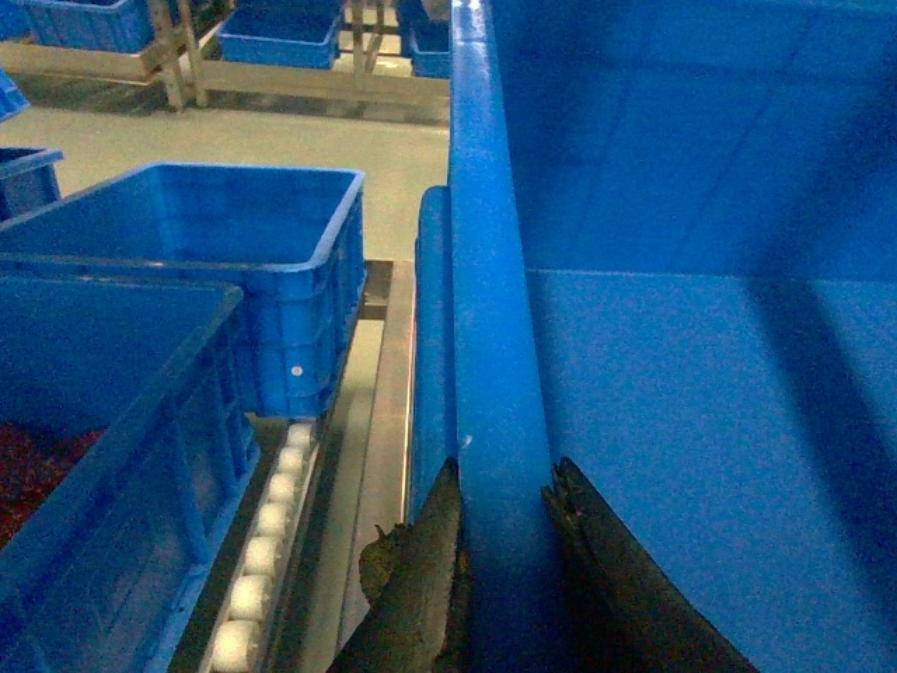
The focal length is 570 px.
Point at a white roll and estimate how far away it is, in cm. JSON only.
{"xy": [234, 651], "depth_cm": 35.7}
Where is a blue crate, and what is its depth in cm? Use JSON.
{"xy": [104, 574], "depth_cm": 27.2}
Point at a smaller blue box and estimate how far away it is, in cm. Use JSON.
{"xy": [30, 185], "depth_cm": 76.4}
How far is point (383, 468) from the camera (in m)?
0.480
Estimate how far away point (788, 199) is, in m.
0.297
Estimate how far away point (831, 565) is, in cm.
25.1
